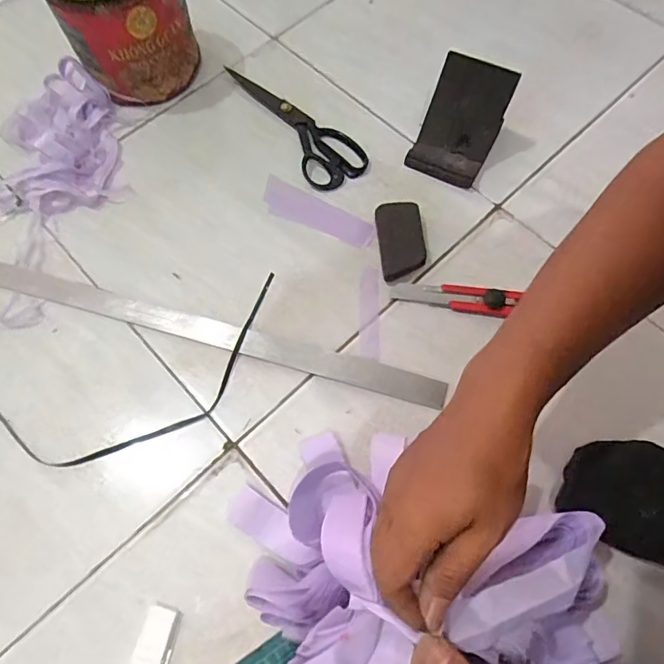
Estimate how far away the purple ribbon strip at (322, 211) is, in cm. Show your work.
Edge pixels: (265, 189), (372, 241)
Real size ≈ 13.9 cm
Size in pixels = √((372 - 265)² + (241 - 189)²) = 119 px
Focal length ≈ 510 px
Distance = focal length · real size / size in pixels = 510 · 13.9 / 119 = 59.6 cm
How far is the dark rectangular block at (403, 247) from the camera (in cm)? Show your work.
Edge pixels: (386, 203), (397, 280)
Real size ≈ 8.7 cm
Size in pixels = √((397 - 386)² + (280 - 203)²) = 78 px
Distance = focal length · real size / size in pixels = 510 · 8.7 / 78 = 56.9 cm
